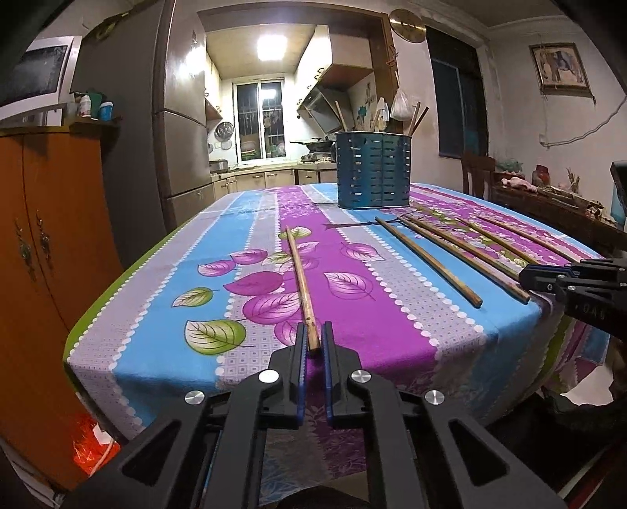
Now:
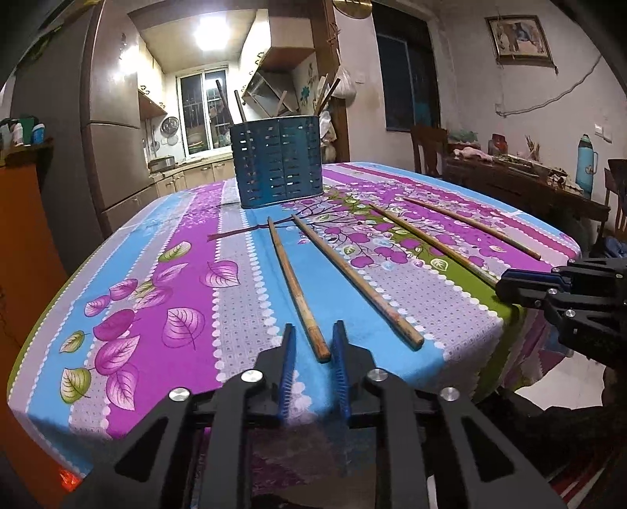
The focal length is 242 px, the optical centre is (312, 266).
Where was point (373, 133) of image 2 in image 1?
[427, 158]
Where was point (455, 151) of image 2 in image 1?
[503, 180]
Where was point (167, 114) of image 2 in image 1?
[222, 119]
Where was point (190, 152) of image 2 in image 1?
[243, 158]
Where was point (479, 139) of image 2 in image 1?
[524, 169]
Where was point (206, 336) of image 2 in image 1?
[379, 292]
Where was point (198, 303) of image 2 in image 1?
[354, 270]
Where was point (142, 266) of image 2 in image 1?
[259, 241]
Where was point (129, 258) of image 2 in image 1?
[236, 234]
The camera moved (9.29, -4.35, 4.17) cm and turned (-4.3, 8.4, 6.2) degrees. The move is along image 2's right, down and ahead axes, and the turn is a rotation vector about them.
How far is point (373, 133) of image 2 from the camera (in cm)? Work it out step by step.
Match in image 1: (427, 158)
Lens distortion: too large to triangulate
Depth ≈ 156.7 cm
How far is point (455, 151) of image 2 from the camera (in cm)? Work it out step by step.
Match in image 1: (503, 180)
Lens distortion: too large to triangulate
Depth ≈ 120.1 cm
